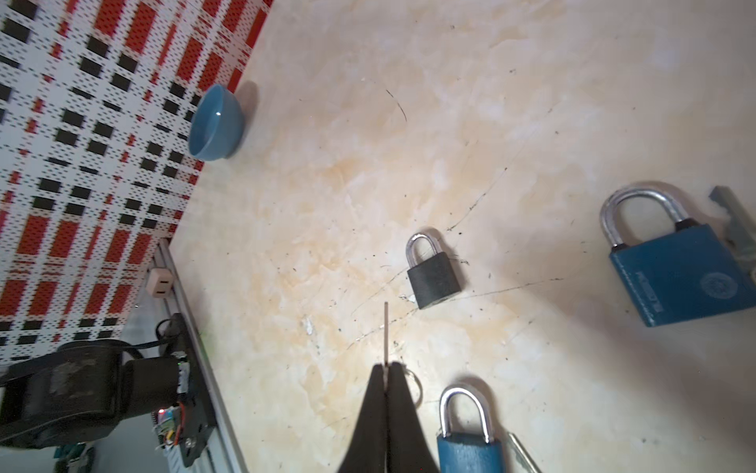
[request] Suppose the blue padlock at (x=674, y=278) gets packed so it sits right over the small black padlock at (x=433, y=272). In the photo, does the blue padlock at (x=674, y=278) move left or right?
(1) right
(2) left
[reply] (2)
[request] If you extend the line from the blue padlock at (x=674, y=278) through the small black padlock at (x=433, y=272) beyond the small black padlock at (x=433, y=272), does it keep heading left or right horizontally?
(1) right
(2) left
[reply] (2)
